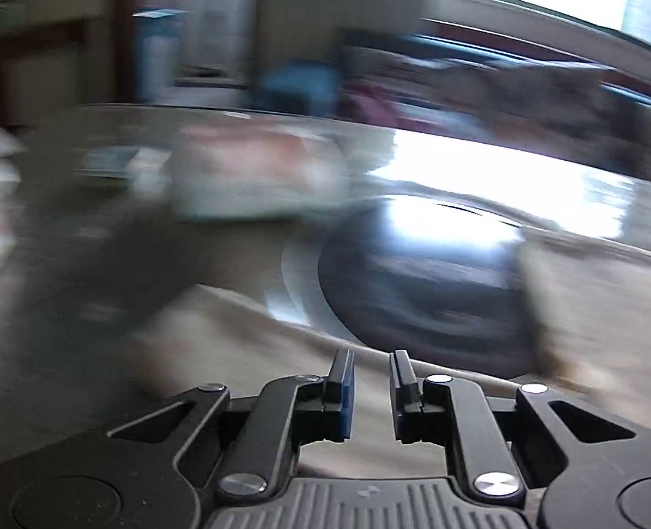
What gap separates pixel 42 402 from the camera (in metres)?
0.184

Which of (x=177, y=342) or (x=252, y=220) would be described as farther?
(x=252, y=220)

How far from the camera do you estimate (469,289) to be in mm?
301

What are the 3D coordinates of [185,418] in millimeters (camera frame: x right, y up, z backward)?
(-32, -35, -90)

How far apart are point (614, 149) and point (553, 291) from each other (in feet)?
6.693

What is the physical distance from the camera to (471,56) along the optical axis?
173.1 centimetres

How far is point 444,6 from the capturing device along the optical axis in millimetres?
2183

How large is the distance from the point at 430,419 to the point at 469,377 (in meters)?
0.129

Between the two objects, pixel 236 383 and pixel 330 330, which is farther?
pixel 330 330

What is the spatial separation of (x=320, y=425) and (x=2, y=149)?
434 millimetres

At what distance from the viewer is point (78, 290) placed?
258 mm

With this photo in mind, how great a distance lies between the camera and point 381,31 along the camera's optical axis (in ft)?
5.880

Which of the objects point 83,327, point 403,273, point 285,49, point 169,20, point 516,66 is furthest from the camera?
point 169,20

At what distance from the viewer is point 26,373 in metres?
0.196

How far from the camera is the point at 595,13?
2.133 m

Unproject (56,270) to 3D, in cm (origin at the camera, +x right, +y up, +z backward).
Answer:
(-19.5, -0.5, -27.0)

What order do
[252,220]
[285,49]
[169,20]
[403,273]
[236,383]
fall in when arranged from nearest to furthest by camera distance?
[236,383] < [403,273] < [252,220] < [285,49] < [169,20]

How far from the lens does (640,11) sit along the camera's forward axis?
2.039m

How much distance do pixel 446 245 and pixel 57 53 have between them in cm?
243.4

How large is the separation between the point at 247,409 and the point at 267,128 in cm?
27.6

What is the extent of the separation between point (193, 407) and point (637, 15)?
11.235 ft

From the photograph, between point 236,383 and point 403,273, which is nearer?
point 236,383

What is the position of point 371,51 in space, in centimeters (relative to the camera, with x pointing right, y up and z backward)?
(17.6, 89.1, -165.8)
